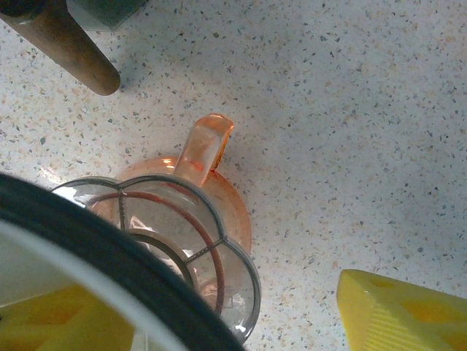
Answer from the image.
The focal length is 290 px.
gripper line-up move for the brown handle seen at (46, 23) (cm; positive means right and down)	[-7.1, -7.7]
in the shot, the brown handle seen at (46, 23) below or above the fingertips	above
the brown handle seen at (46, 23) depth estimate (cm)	10.4
